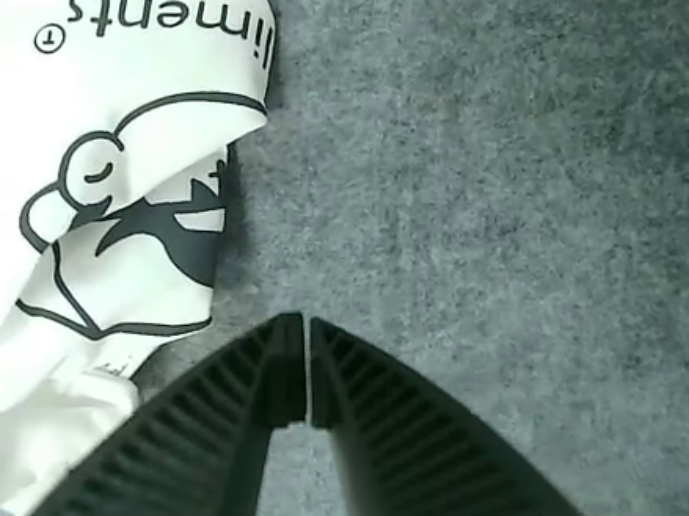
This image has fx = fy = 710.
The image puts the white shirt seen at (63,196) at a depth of 232mm.
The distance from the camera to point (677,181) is 255mm.
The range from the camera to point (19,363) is 235mm.
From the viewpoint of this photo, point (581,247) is 263mm away.
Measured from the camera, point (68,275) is 244mm away.
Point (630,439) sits 266mm from the camera.
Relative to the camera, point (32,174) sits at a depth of 232mm.
